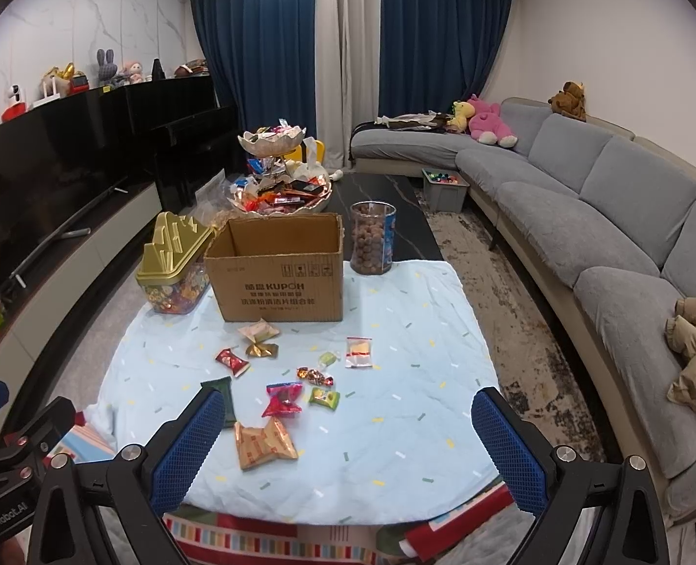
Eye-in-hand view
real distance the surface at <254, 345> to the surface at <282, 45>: 273.1 cm
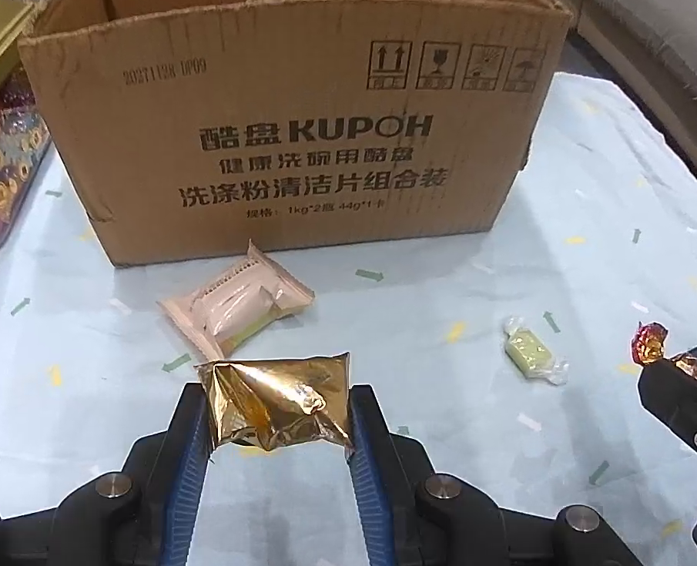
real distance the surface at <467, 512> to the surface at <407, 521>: 1.0 cm
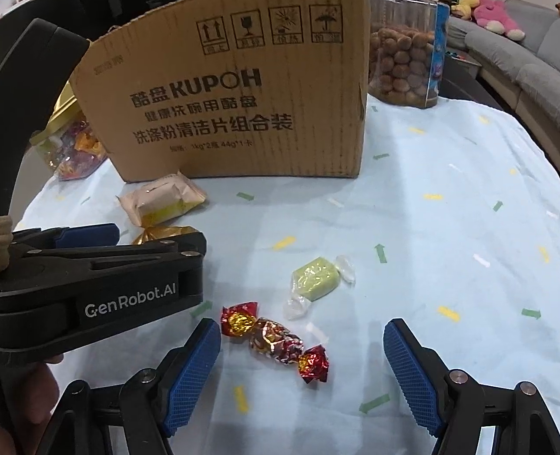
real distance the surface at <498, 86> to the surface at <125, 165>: 152.9 cm
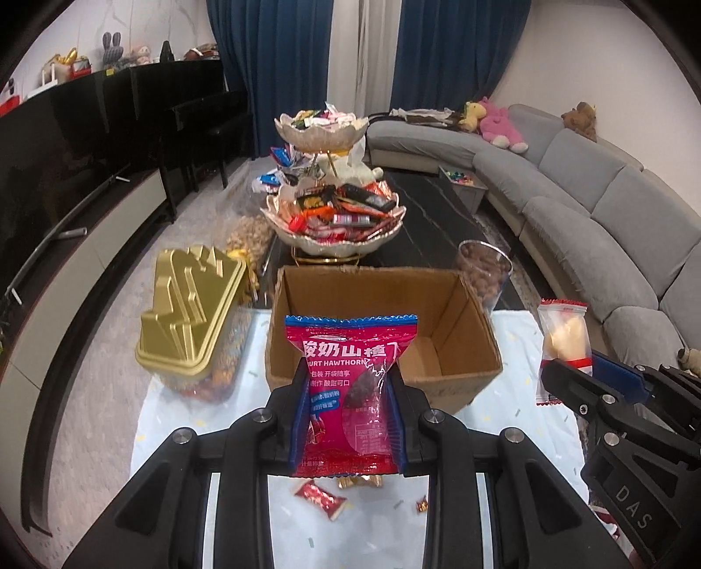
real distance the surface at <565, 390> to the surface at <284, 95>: 261.3 cm
